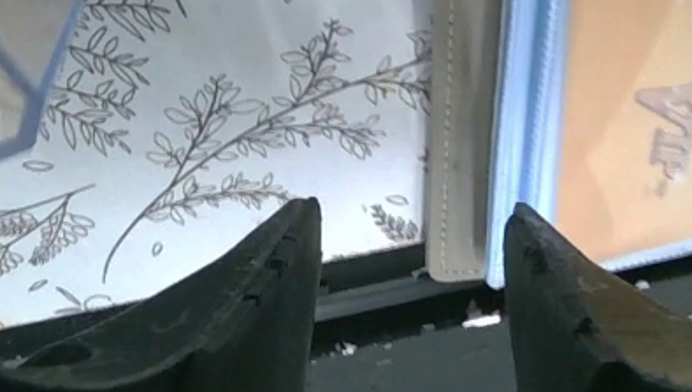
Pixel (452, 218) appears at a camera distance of 19 centimeters.
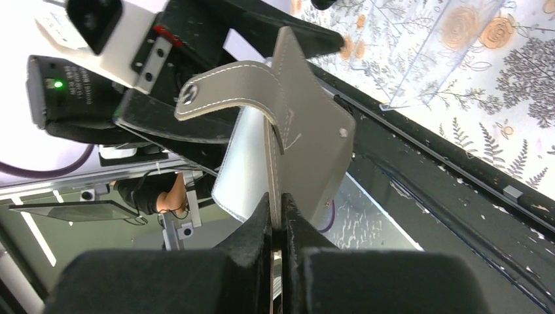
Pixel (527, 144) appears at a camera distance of 25 centimeters.
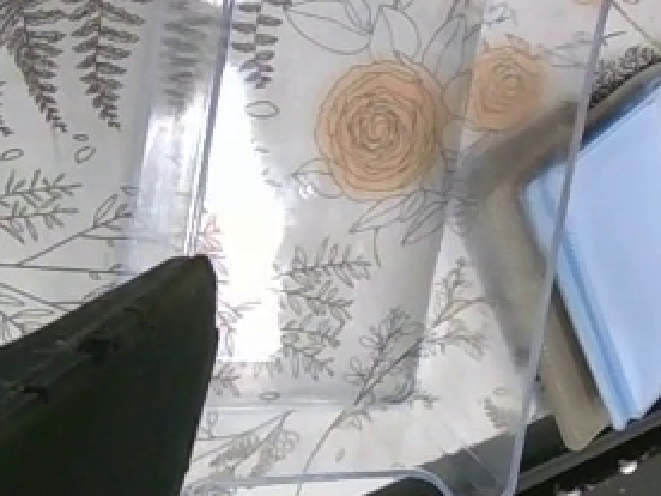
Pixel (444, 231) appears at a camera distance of 31 centimeters.
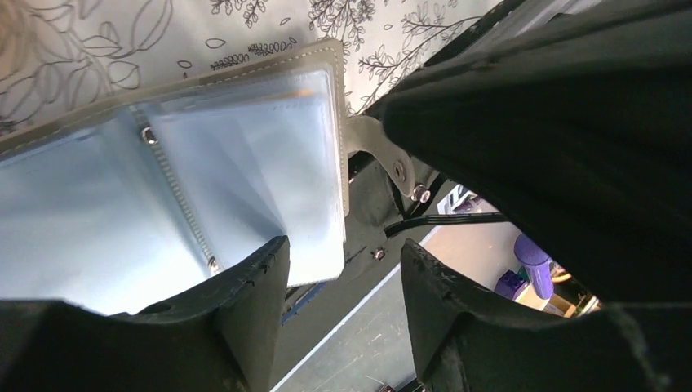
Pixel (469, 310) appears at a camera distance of 7 centimeters.
